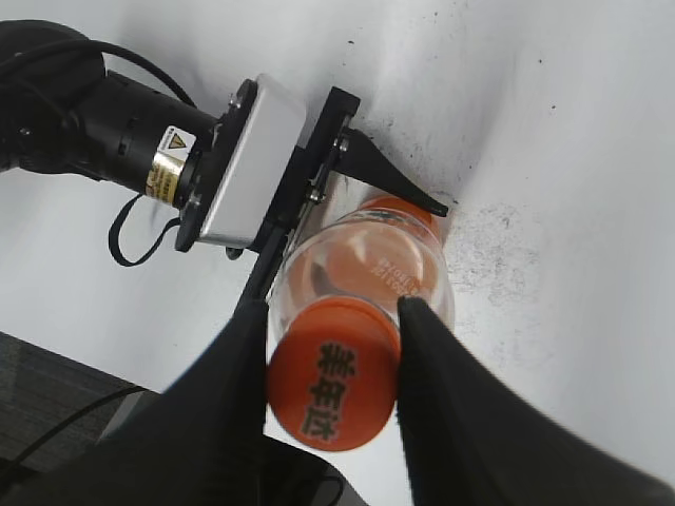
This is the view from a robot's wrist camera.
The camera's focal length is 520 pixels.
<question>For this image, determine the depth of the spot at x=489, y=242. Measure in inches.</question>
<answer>13.2 in</answer>
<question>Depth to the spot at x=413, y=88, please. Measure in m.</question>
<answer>0.329 m</answer>
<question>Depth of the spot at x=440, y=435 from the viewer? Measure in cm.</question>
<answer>7.8 cm</answer>
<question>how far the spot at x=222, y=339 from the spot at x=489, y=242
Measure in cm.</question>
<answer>26.5 cm</answer>
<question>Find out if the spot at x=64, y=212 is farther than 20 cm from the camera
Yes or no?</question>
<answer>yes</answer>
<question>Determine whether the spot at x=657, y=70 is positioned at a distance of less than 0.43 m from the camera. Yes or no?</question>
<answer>yes</answer>
